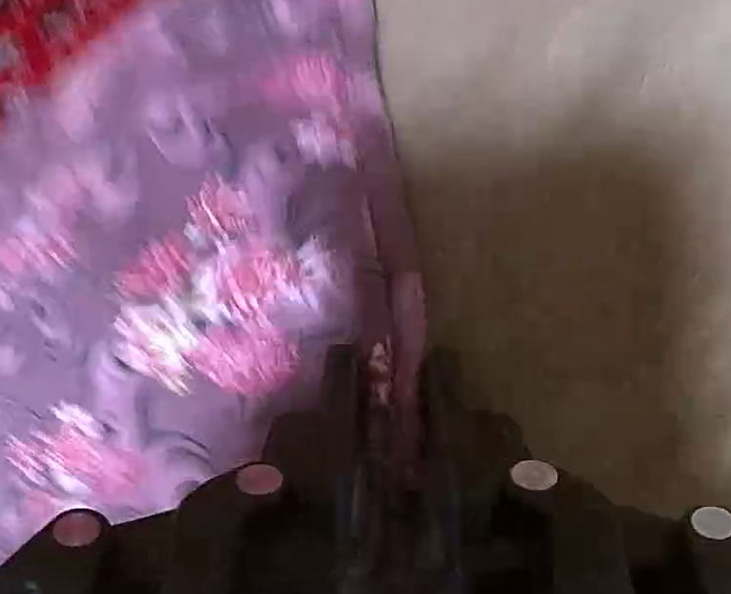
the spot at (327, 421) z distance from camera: 9.4 cm
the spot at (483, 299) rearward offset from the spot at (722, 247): 2.7 cm
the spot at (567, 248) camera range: 11.9 cm
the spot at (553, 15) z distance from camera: 13.7 cm
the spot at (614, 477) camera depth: 10.0 cm
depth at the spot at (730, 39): 10.5 cm
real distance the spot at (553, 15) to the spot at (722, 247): 7.7 cm
